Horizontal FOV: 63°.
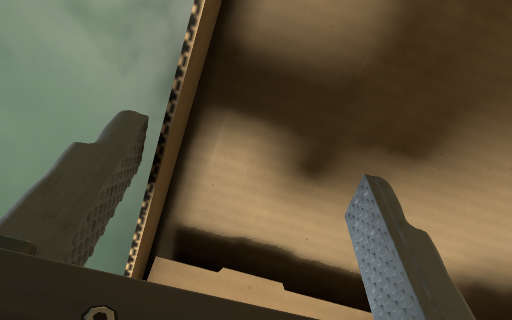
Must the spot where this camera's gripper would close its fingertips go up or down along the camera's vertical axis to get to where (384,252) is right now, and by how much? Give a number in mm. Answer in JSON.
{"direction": "down", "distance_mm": 24}

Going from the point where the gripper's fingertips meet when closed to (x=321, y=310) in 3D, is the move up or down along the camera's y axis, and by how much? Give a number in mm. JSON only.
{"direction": "down", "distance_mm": 74}

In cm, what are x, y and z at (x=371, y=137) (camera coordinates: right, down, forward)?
(5.6, -1.1, 20.1)

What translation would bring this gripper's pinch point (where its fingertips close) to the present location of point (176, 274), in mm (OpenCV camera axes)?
(-37, 52, 49)

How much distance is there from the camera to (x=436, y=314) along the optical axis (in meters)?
0.096

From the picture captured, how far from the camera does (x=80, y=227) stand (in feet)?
0.299

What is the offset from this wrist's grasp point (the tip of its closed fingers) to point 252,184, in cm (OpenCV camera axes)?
(0.0, 1.0, 6.2)

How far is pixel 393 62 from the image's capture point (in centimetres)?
18.4

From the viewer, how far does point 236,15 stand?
0.175 metres

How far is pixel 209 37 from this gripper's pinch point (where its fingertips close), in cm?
5.6

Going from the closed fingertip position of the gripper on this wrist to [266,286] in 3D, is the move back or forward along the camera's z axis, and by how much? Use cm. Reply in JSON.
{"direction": "forward", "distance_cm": 5.6}

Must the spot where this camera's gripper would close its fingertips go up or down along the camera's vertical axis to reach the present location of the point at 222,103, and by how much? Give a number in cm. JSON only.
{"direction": "up", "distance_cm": 2.9}

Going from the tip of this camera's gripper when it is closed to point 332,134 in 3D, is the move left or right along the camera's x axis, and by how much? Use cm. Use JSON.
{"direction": "right", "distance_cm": 3.8}

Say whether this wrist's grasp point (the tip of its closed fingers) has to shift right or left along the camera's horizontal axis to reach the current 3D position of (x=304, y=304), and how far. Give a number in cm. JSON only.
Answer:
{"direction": "right", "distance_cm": 2.6}

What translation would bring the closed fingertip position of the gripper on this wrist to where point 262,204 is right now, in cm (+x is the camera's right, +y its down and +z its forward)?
(0.5, 2.0, 6.7)

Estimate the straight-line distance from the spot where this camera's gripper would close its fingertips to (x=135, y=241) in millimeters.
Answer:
51

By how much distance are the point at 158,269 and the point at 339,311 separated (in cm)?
9.4

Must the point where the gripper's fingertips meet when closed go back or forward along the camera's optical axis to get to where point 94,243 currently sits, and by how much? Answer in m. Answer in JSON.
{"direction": "back", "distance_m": 0.043}
